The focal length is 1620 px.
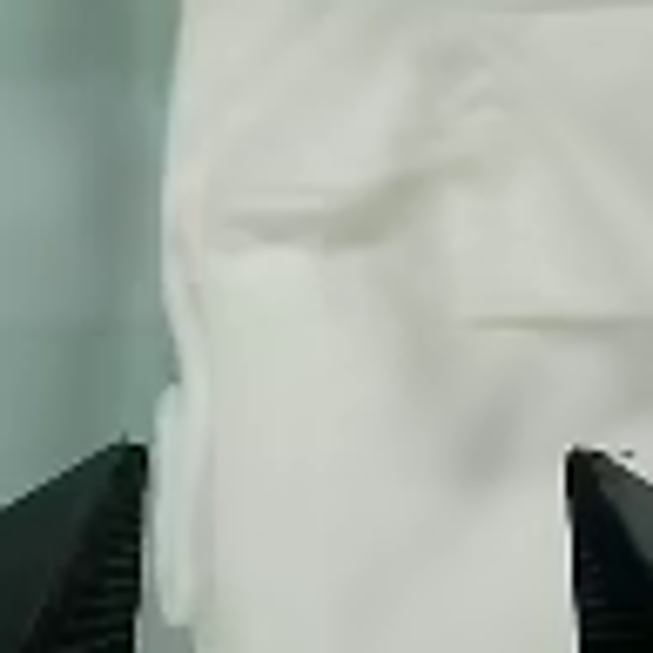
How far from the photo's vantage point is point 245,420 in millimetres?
279

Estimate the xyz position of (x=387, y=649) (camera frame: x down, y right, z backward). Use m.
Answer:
(0.058, 0.011, -0.292)

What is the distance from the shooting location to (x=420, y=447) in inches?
11.37

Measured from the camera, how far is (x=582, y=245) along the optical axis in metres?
0.292

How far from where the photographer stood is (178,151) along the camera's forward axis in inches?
10.71

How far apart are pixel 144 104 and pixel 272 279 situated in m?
0.037

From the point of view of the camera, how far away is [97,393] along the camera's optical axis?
10.87 inches

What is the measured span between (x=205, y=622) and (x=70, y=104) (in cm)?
9.1

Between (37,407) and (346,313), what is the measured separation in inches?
2.18

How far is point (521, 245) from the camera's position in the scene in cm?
28.9

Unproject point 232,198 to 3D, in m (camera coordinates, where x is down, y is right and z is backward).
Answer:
(-0.022, -0.016, -0.273)

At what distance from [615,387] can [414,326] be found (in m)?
0.042

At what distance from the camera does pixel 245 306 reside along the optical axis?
278 mm

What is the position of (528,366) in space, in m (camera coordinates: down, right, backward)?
(0.007, 0.037, -0.293)

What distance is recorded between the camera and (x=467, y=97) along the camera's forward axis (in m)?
0.284

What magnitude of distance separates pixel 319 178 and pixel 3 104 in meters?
0.054

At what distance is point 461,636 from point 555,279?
0.067 meters

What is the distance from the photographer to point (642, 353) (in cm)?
29.9
